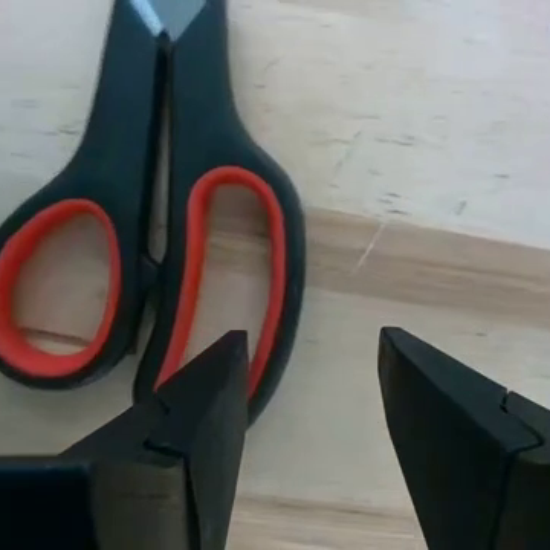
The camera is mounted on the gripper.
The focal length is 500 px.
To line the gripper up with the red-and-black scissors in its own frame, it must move 62 mm up.
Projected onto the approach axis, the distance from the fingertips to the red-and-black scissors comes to 21 mm.
